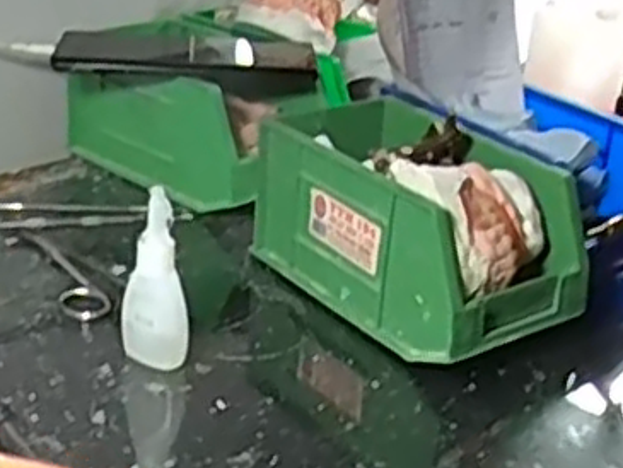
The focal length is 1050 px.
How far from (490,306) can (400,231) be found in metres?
0.057

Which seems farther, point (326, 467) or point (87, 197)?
point (87, 197)

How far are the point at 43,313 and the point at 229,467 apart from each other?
15.6cm

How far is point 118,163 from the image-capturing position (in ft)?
2.330

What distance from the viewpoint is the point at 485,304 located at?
0.509 m

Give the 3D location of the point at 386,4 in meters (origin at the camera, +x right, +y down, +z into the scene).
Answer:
(0.045, -0.138, 0.630)

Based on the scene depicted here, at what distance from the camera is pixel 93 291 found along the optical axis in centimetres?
55.8

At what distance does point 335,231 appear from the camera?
559mm

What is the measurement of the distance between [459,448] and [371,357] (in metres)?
0.091

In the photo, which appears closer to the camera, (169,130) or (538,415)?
(538,415)

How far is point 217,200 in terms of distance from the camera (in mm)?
653

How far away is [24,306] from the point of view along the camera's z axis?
54.6cm

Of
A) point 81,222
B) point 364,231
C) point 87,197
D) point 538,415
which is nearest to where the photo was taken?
point 538,415

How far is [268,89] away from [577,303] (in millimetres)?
274

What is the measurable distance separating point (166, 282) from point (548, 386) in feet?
0.630

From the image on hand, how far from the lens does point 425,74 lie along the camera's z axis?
66.0 centimetres

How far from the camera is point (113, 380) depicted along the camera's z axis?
493mm

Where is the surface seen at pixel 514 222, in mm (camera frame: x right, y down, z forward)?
(102, -6, 529)

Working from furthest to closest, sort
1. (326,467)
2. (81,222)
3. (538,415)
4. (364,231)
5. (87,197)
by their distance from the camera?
(87,197) > (81,222) > (364,231) > (538,415) > (326,467)

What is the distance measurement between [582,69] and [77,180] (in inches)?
16.83

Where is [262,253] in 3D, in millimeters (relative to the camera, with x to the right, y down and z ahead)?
(-29, 11, 614)

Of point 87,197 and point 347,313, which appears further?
point 87,197

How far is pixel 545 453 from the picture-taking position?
46.1 cm
